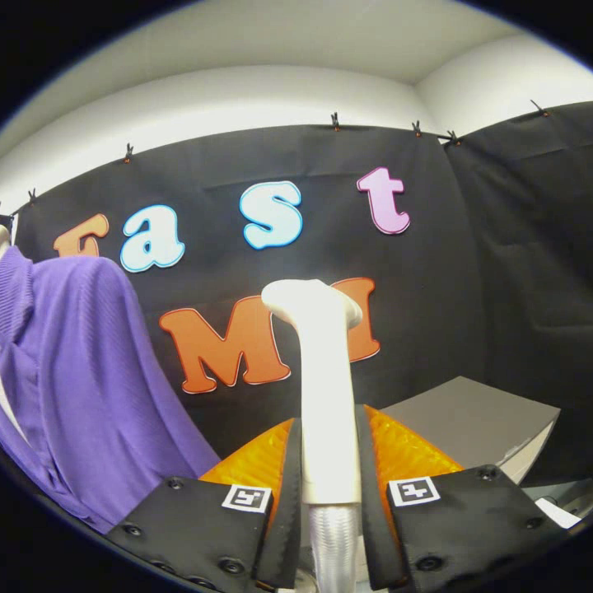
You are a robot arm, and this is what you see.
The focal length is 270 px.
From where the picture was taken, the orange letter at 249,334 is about 81.0 centimeters away.
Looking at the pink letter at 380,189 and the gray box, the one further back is the pink letter.
